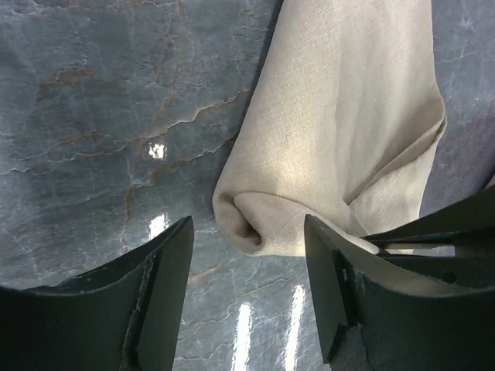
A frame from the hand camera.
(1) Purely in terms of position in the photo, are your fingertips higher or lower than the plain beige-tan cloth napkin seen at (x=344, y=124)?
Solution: Lower
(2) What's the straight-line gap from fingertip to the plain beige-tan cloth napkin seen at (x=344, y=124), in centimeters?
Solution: About 12.7 cm
